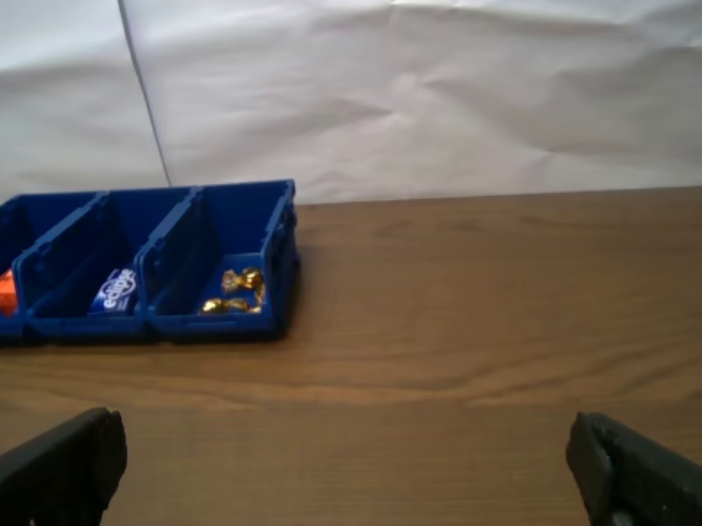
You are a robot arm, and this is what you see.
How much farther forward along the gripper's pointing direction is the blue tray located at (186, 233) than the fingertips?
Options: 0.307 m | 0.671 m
0.307 m

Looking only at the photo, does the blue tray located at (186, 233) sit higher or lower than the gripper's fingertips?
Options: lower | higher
higher

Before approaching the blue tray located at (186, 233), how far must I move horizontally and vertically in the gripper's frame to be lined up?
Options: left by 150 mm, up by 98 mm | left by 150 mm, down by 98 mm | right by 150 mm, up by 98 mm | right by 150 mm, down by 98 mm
left by 150 mm, down by 98 mm

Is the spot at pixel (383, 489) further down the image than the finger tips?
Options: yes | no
yes

